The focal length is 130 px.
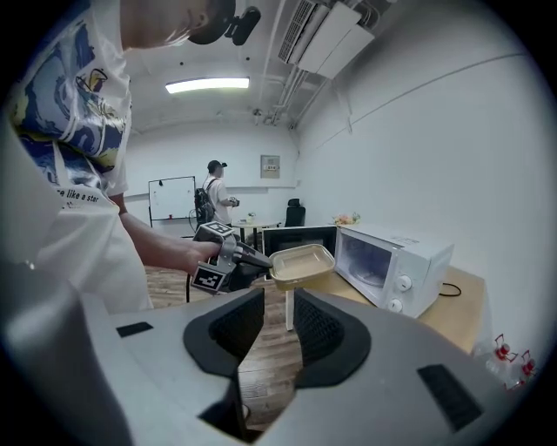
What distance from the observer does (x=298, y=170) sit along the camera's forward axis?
10.107 ft

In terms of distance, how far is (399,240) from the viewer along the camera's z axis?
0.998 feet

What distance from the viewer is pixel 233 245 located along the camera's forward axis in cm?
25.9

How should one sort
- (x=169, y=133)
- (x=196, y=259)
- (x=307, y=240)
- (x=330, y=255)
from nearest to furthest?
1. (x=196, y=259)
2. (x=330, y=255)
3. (x=307, y=240)
4. (x=169, y=133)

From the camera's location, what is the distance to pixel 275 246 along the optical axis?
1.817 ft

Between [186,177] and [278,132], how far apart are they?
2424mm

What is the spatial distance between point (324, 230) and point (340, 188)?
1.415 m

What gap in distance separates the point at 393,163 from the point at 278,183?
8.109ft

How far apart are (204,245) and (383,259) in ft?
2.325

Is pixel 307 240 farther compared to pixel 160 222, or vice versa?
pixel 160 222

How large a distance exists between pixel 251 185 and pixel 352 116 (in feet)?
7.733

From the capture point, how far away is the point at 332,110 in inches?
62.61

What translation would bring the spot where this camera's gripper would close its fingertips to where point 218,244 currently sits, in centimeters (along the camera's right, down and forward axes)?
(-12.4, -0.6, 15.9)

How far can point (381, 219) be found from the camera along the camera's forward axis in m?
1.116

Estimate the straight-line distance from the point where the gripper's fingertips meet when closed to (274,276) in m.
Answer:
0.209

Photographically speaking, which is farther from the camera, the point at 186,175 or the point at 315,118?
the point at 186,175

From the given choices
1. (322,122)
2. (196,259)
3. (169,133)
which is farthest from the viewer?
(169,133)

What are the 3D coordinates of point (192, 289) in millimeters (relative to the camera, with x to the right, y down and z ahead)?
(-1134, 886, 1440)

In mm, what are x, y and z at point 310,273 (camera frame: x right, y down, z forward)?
(72, 119, 288)

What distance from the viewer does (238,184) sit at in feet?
9.375

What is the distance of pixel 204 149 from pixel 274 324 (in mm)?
3427

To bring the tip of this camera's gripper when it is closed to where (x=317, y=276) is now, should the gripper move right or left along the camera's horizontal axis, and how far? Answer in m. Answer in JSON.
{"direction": "right", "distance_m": 0.097}

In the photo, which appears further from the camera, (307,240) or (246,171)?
(246,171)

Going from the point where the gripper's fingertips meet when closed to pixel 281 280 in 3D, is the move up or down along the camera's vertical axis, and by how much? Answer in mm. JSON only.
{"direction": "down", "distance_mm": 77}

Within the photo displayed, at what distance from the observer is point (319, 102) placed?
6.067 ft

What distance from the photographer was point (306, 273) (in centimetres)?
30.8

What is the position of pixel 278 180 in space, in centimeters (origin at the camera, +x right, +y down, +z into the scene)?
(-2.2, -100.7, 309.4)
